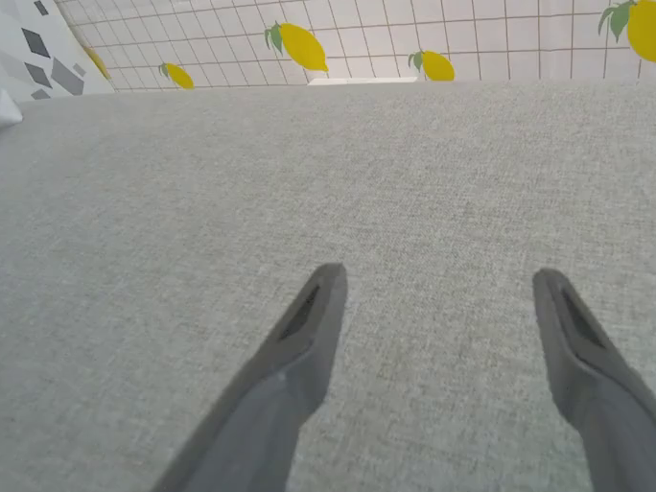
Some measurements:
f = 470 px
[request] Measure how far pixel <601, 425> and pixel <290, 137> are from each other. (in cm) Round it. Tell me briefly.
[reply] The estimated distance from pixel <290, 137> to pixel <601, 425> is 22 centimeters.
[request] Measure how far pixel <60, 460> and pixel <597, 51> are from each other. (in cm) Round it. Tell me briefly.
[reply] The estimated distance from pixel <597, 51> to pixel <60, 460> is 76 centimeters.
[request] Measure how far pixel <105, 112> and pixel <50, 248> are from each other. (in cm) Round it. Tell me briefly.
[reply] The estimated distance from pixel <50, 248> to pixel <105, 112> is 19 centimeters.
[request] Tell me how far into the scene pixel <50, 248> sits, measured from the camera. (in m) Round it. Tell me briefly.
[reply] The depth of pixel <50, 248> is 0.23 meters.
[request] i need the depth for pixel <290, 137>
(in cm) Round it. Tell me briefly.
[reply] The z-distance from the camera to pixel <290, 137> is 26 centimeters.
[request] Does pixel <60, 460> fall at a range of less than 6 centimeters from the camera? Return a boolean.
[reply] false
